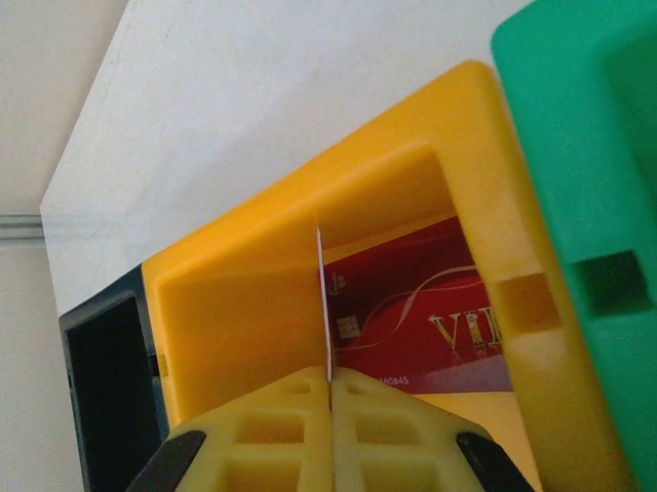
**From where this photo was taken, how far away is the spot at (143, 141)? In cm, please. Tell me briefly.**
Estimated at 31.4 centimeters.

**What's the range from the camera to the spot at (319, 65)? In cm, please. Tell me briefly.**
Looks like 17.9 centimeters.

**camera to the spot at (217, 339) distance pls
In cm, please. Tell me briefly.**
12.6 centimeters from the camera.

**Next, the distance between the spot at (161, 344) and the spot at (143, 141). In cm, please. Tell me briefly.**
I'd say 23.8 centimeters.

